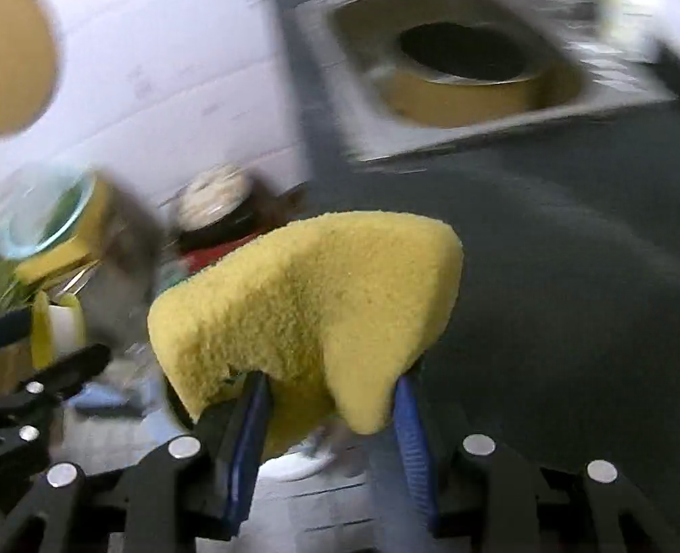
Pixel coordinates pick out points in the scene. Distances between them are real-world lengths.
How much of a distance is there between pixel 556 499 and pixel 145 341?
132.8cm

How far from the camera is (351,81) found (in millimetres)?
452

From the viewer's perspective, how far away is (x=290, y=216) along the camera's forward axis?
112.7 cm

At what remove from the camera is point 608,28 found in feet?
1.322

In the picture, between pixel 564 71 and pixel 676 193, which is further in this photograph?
pixel 564 71

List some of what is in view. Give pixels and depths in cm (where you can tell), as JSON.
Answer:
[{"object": "metal sink", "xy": [466, 55], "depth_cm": 56.1}, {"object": "ring", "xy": [41, 335]}, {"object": "round tan basin", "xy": [459, 88], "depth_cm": 47.8}]

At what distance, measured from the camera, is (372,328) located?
0.105m

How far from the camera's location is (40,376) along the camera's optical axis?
0.150m

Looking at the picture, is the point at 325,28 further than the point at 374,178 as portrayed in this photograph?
Yes

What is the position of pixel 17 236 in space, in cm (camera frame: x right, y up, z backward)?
(-83.1, 9.9, -83.3)

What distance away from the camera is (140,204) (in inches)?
47.54

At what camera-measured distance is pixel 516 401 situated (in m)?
0.249

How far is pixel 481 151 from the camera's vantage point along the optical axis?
369mm

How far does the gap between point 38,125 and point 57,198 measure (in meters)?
0.243

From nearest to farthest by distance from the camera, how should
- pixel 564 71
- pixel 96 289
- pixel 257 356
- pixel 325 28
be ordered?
pixel 257 356 → pixel 564 71 → pixel 325 28 → pixel 96 289

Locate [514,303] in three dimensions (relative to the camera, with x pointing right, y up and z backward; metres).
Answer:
(0.127, -0.020, -0.285)

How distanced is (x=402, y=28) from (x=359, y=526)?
1.036 m

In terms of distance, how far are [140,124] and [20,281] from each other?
54.2 cm
